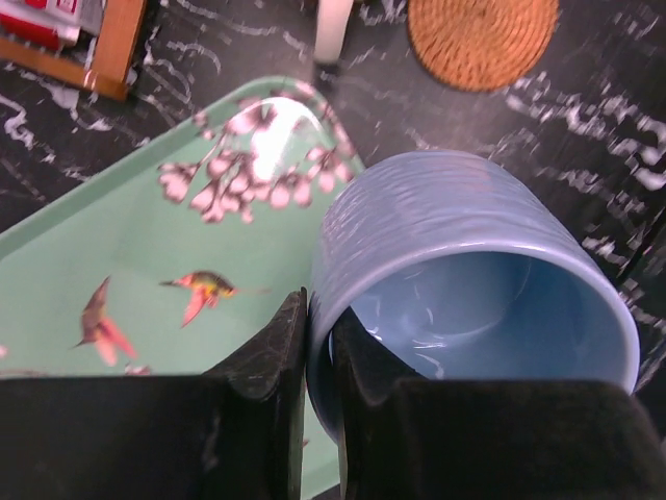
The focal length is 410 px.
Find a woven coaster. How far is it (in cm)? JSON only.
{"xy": [475, 44], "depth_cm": 28.8}
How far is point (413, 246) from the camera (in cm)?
10.2
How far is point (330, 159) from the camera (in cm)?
30.2
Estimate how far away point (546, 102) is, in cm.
30.4
